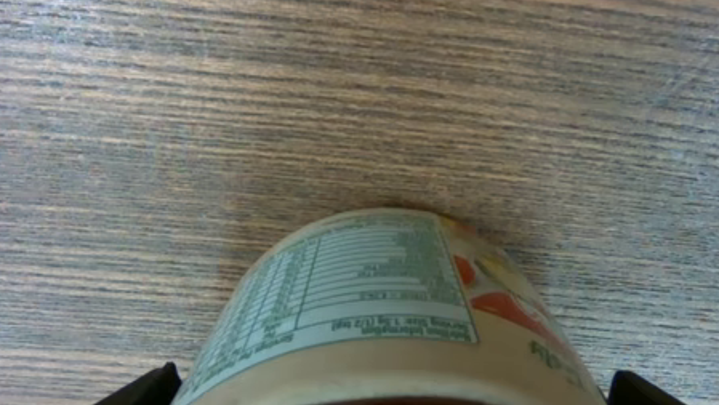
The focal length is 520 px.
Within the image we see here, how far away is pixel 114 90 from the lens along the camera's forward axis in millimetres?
99

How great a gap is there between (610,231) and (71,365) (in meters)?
0.120

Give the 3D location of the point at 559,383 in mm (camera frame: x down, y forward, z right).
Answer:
(22, 61, 24)

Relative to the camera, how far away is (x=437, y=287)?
0.238 feet

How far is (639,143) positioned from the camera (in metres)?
0.098

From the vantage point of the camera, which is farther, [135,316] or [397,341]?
[135,316]

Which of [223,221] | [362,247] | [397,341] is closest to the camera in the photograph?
[397,341]

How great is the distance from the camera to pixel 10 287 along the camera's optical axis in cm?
11.2

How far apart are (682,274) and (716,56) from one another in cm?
4.5

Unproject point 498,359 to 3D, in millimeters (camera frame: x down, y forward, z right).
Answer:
(18, 60, 16)

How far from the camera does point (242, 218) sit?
10.6 cm

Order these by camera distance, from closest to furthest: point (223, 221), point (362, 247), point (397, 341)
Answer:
point (397, 341) → point (362, 247) → point (223, 221)

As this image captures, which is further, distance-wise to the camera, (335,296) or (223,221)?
(223,221)

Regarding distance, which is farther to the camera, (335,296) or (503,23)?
(503,23)

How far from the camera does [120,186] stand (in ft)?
0.343

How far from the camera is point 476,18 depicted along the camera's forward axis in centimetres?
9.2

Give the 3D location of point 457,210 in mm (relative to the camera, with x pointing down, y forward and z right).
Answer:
(2, 103, 20)

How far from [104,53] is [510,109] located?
7.5 cm

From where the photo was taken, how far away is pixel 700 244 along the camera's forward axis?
103mm

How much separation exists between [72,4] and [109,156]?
0.027m

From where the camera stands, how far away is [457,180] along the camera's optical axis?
4.00 inches
